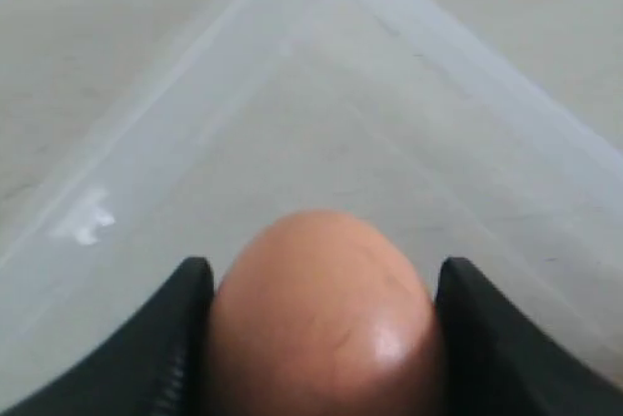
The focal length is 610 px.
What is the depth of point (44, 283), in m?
0.294
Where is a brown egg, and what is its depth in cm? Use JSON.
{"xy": [325, 371], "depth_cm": 8.6}
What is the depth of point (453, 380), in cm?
10.6
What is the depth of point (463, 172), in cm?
26.5
